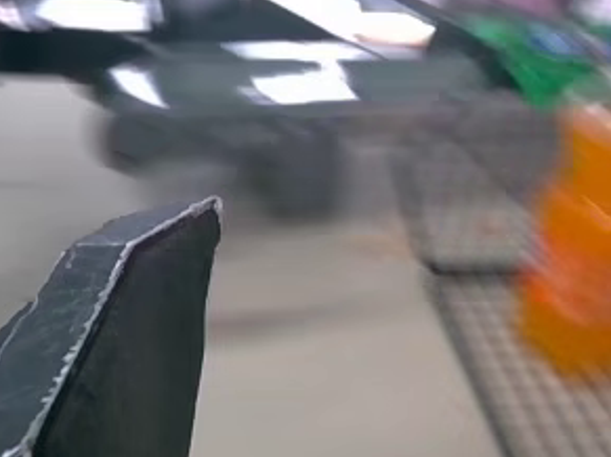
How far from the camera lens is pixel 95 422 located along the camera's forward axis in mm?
70

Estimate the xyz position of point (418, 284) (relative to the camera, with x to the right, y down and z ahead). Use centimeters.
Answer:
(5.9, 2.8, 42.8)

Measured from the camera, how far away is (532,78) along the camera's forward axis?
1.584 ft

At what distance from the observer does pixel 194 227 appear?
3.80 inches

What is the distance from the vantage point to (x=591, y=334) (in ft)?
1.23

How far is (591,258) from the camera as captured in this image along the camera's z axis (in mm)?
357

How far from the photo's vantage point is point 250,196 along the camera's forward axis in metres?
0.49

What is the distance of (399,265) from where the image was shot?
443 millimetres

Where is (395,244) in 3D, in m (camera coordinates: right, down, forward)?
(0.050, 0.008, 0.459)

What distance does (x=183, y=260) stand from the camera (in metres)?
0.09

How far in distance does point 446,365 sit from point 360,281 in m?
0.07

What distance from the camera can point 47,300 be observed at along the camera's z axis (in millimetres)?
75

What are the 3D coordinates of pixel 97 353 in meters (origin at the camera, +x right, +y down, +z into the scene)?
(-0.016, 0.010, 0.071)
